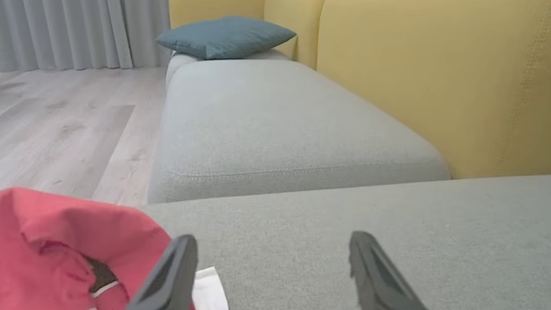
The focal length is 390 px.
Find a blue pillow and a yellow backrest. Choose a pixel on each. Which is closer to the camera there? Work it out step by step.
Blue pillow: at (234, 36), depth: about 161.9 cm
Yellow backrest: at (503, 50), depth: about 62.8 cm
Comparison: 62.8 < 161.9
Answer: yellow backrest
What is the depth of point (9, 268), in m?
0.211
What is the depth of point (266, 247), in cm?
36.8
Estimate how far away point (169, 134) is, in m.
0.785
